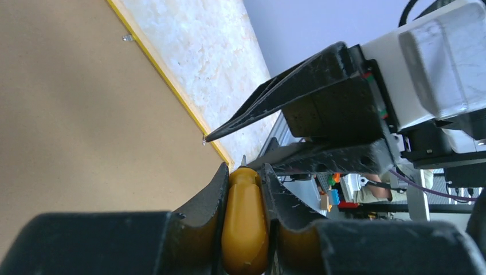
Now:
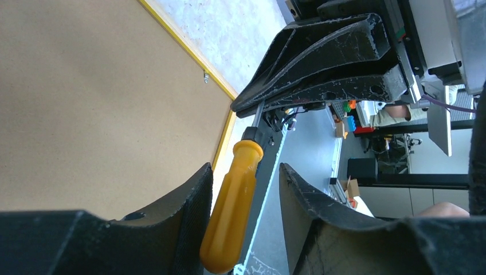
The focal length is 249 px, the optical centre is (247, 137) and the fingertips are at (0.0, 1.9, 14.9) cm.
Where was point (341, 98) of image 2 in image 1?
[331, 170]
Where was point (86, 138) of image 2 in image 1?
[87, 185]
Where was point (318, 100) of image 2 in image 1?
[309, 171]
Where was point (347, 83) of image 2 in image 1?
[338, 154]
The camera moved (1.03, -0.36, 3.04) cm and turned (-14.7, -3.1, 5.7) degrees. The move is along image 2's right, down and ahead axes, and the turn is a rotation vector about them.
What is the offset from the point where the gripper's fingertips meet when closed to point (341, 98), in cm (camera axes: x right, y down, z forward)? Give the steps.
Same point in image 1: (331, 170)
Lens distortion: small
Without the rotation = (331, 170) rotated by (14.7, 3.1, -5.7) degrees = (346, 96)
Parallax in x = 346 − 341 = 5 px, too small to triangulate
Estimated depth ≈ 17.0 cm
Right of the camera = (x − centre x) × depth ÷ focal length = (341 − 247) × 17.0 ÷ 249 = 6.4 cm
Down from the camera = (y − centre y) × depth ÷ focal length = (98 − 137) × 17.0 ÷ 249 = -2.7 cm
From the fingertips = (right, down, depth) − fingertips = (6.4, -2.7, 17.0) − (0.0, 1.9, 14.9) = (6.4, -4.6, 2.1) cm
Between the fingers? no
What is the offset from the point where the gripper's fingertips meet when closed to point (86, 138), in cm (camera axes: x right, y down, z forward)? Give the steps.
Same point in image 1: (87, 185)
Lens distortion: small
Without the rotation = (87, 185) rotated by (14.7, 3.1, -5.7) degrees = (111, 134)
Parallax in x = 111 − 86 = 25 px
Pixels from centre = 111 − 247 = -136 px
Depth = (focal length × move right − pixels from centre × move ahead) ÷ parallax = (249 × 1.03 − (-136) × 3.04) ÷ 25 = (256.47 − (-413.44)) ÷ 25 = 669.91 ÷ 25 = 26.8 cm
Right of the camera ≈ -17.6 cm
Down from the camera ≈ 0.1 cm
From the fingertips = (right, down, depth) − fingertips = (-17.6, 0.1, 26.8) − (0.0, 1.9, 14.9) = (-17.6, -1.8, 11.9) cm
Between the fingers? no
